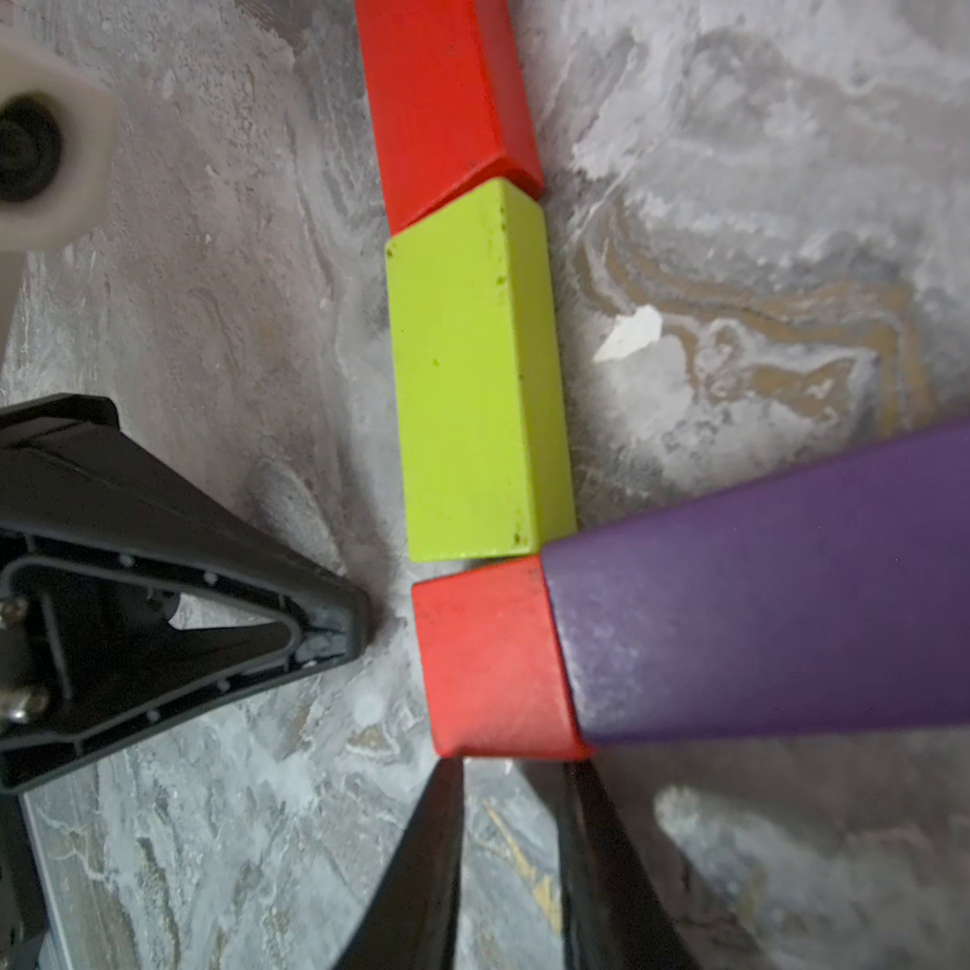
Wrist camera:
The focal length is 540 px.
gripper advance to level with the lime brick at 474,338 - 3 cm
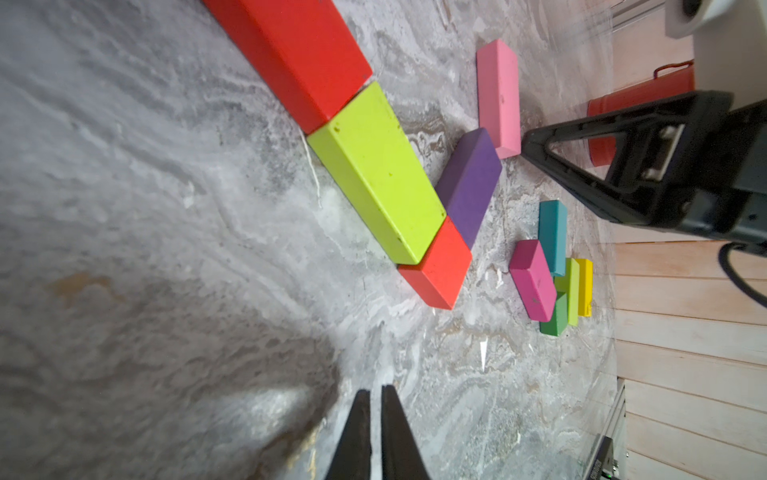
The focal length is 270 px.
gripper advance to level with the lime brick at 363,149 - 3 cm
